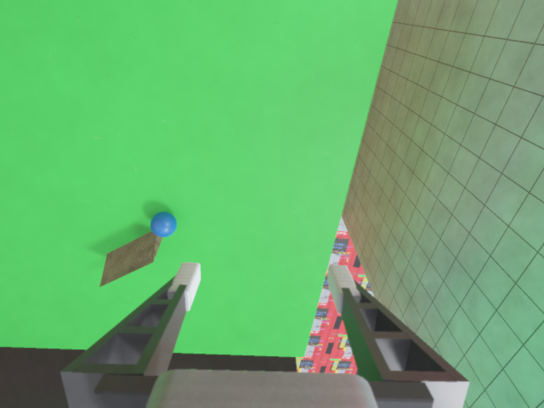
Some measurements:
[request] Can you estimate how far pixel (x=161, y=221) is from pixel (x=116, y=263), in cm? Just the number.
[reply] 12
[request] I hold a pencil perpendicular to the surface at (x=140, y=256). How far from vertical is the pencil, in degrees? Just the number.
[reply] 75
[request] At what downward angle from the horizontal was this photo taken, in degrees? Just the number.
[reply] 57
